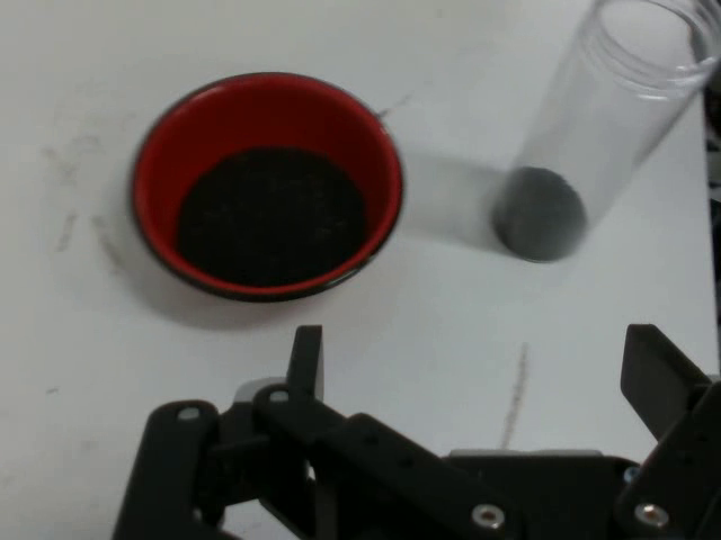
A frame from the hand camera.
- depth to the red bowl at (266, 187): 41.9 centimeters.
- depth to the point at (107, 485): 36.6 centimeters.
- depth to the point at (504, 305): 43.0 centimeters.
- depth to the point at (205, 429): 12.6 centimeters.
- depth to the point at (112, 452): 37.3 centimeters.
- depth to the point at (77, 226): 43.4 centimeters.
